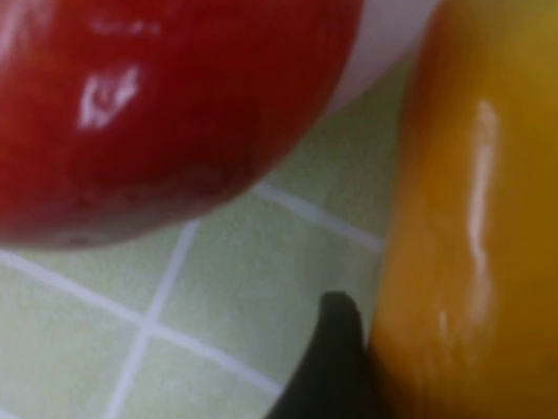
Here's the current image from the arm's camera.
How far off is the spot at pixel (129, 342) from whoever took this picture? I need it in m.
0.145m
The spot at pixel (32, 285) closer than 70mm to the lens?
no
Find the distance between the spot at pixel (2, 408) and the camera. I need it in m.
0.154m
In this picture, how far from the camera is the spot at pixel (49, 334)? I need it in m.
0.148m
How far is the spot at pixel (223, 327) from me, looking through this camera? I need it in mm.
141mm
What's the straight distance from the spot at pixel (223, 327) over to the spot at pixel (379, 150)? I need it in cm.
5.3cm
